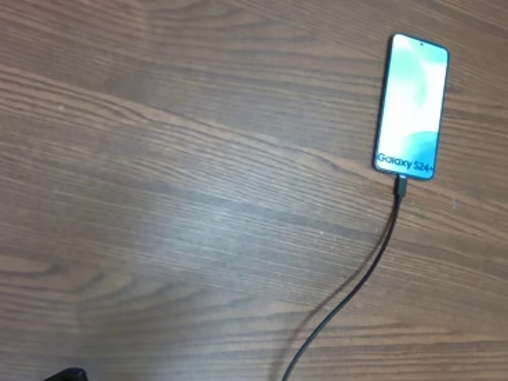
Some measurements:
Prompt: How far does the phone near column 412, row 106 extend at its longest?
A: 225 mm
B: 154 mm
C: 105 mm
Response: B

